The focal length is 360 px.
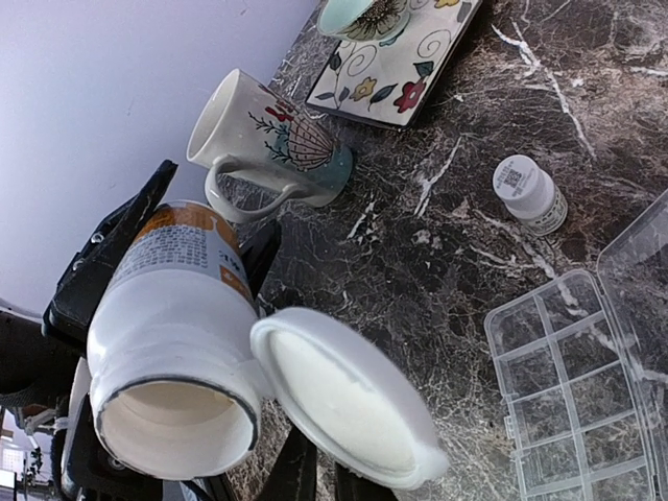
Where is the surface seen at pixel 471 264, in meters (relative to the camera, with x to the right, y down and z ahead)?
(0.093, 0.008, 0.214)

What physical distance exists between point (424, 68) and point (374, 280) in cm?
19.5

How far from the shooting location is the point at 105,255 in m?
0.124

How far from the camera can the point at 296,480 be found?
63 mm

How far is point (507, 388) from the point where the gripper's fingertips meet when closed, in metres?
0.125

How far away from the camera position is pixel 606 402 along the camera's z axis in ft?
0.414

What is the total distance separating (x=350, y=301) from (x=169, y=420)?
0.224 meters

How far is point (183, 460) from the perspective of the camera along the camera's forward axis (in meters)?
0.069

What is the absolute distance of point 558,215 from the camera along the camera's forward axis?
16.5 centimetres

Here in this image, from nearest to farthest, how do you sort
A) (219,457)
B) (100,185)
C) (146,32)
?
(219,457) < (146,32) < (100,185)

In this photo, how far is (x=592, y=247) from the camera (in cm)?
15.6

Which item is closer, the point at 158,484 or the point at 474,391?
the point at 158,484

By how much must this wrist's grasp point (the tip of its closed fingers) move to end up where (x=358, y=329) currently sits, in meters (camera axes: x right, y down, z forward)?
(0.026, 0.008, 0.178)

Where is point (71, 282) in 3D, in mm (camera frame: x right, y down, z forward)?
(-107, 13, 125)

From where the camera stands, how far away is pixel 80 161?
0.547 metres

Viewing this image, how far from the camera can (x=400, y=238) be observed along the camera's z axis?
268 mm

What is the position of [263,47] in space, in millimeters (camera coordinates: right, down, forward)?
(-120, -402, 622)

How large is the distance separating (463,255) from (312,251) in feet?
0.536

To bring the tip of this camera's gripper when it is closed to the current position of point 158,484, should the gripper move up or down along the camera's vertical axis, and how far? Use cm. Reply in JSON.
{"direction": "down", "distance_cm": 2.8}

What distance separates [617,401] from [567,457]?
3.8cm

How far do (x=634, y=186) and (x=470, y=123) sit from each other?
13.3cm

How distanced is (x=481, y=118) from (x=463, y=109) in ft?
0.071

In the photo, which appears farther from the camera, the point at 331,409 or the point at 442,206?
the point at 442,206

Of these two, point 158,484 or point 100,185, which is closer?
point 158,484

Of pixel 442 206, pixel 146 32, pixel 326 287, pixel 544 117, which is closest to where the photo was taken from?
pixel 544 117

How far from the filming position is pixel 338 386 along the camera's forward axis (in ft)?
0.227

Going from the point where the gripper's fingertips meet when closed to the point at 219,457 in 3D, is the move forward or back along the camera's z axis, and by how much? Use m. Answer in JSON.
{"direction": "back", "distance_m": 0.023}
